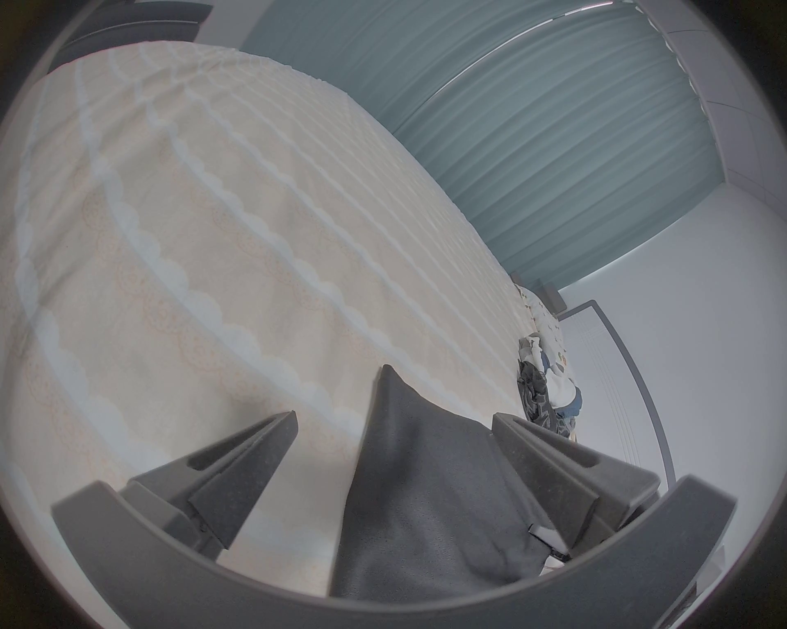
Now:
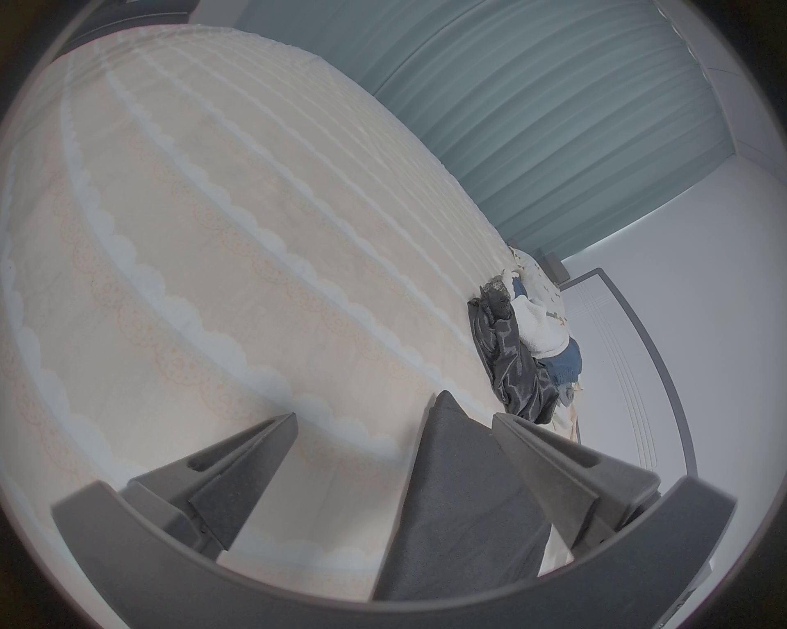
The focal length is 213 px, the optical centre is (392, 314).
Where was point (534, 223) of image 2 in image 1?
[535, 258]
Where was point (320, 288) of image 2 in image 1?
[486, 424]
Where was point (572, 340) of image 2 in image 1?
[577, 390]
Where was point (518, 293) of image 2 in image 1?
[545, 366]
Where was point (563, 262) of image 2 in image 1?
[560, 292]
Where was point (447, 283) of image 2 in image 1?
[509, 374]
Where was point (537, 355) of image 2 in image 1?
[556, 408]
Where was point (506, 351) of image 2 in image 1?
[542, 414]
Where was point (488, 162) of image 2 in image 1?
[497, 204]
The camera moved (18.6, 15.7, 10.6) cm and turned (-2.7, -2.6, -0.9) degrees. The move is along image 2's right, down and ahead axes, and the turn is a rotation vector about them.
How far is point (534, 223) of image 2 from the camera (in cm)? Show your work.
Match in image 1: (535, 258)
Lens distortion: too large to triangulate
Estimated depth ≈ 125.5 cm
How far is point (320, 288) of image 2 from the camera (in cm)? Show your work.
Match in image 1: (486, 424)
Lens distortion: too large to triangulate
Estimated depth ≈ 14.7 cm
